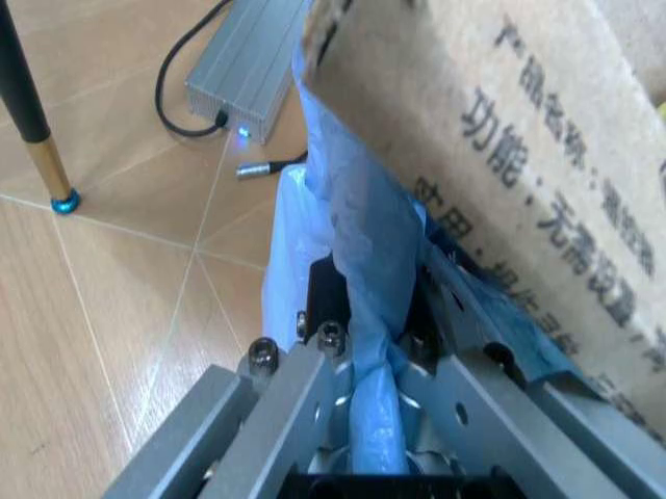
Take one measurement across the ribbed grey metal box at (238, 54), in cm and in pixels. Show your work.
True span ≈ 14.1 cm
Edges: (208, 42), (291, 76)
Span in the image = √((291 - 208)² + (76 - 42)²) = 90 px
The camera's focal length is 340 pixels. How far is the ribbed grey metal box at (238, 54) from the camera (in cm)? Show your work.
Distance = focal length · true span / span in the image = 340 · 14.1 / 90 = 53.3 cm
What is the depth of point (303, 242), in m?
0.129
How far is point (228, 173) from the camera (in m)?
0.521
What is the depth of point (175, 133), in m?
0.532
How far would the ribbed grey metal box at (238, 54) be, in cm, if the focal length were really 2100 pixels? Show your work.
Distance = focal length · true span / span in the image = 2100 · 14.1 / 90 = 329.0 cm
